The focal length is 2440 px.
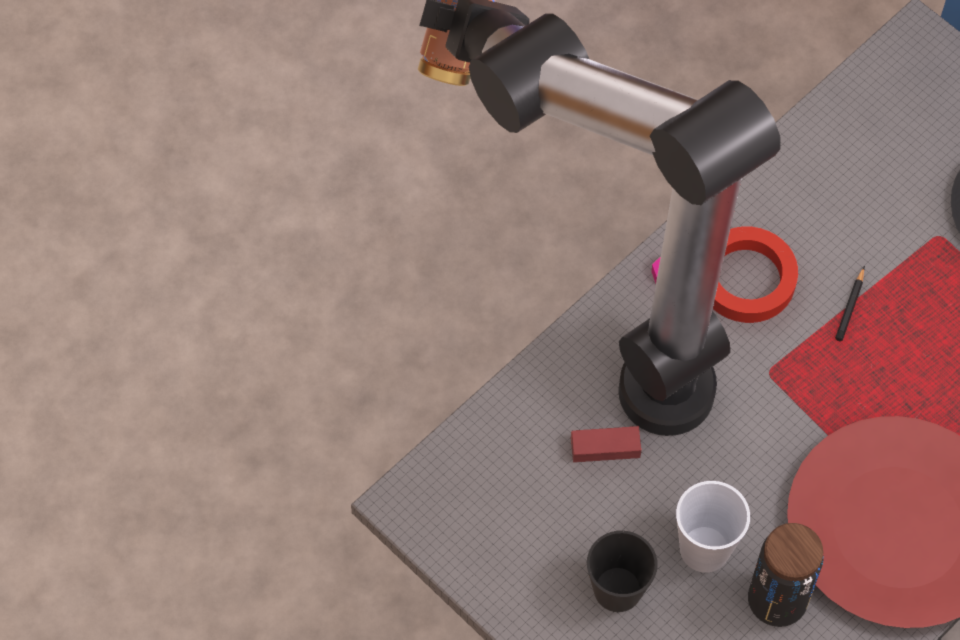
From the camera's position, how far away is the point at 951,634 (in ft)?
11.406

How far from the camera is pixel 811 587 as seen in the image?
2490mm

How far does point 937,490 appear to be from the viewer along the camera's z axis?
264.4 cm

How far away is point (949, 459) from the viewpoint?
8.695 feet

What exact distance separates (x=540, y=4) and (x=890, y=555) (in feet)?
5.214

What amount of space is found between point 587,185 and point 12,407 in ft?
3.100

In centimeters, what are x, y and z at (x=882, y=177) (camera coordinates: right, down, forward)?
(46.7, -16.5, 282.7)

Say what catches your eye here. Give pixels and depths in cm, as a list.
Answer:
- cup [710, 524]: 261.7 cm
- pencil [850, 307]: 273.9 cm

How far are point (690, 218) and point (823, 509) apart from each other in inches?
19.10

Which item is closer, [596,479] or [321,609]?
[596,479]

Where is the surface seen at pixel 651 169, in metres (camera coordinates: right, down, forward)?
(0.269, -0.236, 3.821)

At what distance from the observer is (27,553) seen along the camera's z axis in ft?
11.548

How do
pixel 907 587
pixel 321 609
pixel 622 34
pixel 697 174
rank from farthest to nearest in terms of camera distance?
1. pixel 622 34
2. pixel 321 609
3. pixel 907 587
4. pixel 697 174

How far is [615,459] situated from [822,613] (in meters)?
0.278

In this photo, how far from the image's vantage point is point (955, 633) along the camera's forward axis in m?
3.477

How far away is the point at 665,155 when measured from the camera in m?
2.211

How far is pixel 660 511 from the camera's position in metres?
2.635

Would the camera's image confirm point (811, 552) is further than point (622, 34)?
No
